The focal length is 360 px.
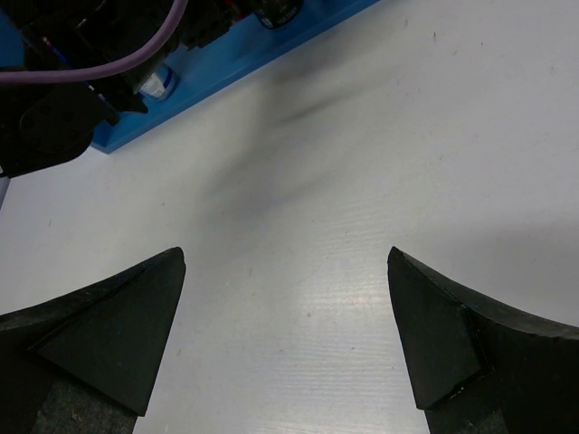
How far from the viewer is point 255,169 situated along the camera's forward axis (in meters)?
0.369

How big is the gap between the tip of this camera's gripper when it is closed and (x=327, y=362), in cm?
15.1

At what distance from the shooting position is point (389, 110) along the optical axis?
0.308 m

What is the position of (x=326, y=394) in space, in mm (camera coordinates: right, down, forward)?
(21, 132, 259)

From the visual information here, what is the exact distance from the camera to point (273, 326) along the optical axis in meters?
0.299

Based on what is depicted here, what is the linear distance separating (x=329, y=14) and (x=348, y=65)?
71 mm

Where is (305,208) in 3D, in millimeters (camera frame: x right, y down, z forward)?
(8, -6, 321)

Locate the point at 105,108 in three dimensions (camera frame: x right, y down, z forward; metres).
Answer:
(-0.138, -0.077, 0.254)

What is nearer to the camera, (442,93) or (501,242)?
(501,242)

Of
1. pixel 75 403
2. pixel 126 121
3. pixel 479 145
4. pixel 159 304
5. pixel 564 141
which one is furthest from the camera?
pixel 126 121

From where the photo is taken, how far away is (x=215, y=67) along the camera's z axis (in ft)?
1.482

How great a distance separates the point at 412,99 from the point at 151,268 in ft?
0.856

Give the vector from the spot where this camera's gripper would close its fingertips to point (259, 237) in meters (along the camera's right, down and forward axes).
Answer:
(-0.030, 0.003, 0.189)

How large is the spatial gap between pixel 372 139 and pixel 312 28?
0.163 meters

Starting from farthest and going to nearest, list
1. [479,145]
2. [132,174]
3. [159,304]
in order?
[132,174] > [479,145] > [159,304]

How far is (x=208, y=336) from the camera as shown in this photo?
330 mm

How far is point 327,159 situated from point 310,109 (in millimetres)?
64

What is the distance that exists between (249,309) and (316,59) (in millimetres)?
264

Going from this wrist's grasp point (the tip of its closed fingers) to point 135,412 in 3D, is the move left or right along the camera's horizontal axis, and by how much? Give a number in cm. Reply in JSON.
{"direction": "left", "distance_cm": 4.4}

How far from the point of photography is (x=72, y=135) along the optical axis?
0.823ft

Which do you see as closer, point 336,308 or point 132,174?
point 336,308

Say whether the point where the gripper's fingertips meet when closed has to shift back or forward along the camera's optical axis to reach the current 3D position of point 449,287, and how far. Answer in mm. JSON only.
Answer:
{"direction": "back", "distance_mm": 50}

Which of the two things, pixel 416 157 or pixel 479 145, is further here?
pixel 416 157

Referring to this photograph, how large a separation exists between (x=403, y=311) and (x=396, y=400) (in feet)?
0.467

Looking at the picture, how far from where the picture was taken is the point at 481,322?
0.247 feet

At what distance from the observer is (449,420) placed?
89mm

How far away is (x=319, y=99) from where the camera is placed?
13.96 inches
